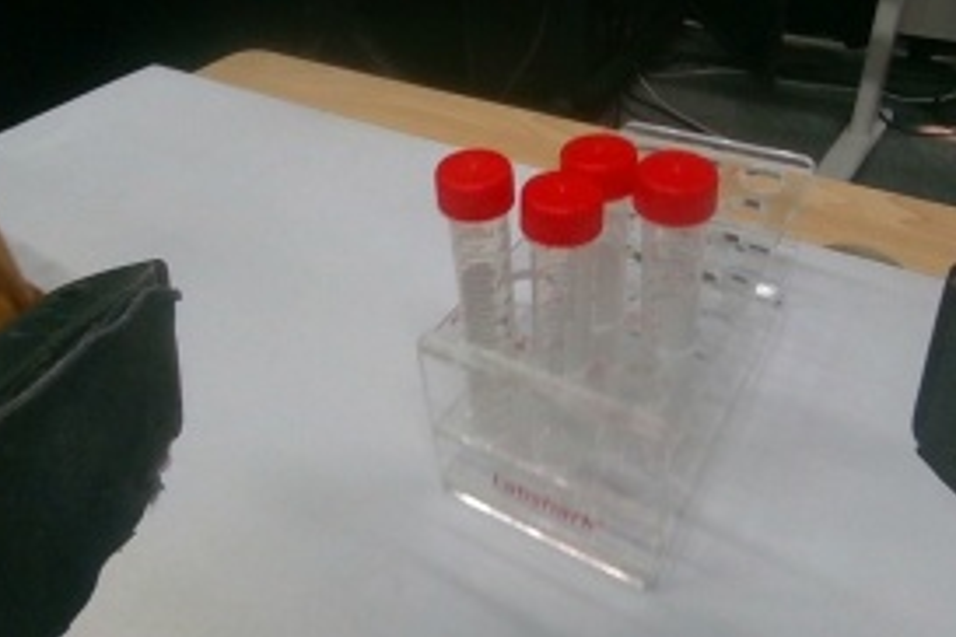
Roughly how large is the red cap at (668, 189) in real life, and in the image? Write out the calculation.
True span ≈ 1.9 cm
Opposite edges: (635, 189), (716, 189)
Span in pixels = 716 − 635 = 81 px
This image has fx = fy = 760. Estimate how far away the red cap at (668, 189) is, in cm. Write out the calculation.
Depth = focal length × true span ÷ span in pixels = 760 × 1.9 ÷ 81 = 17.8 cm
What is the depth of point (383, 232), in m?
0.41
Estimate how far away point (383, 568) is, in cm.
24.8
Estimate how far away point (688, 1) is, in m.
2.04
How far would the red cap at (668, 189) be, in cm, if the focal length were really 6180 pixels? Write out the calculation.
Depth = focal length × true span ÷ span in pixels = 6180 × 1.9 ÷ 81 = 145.0 cm
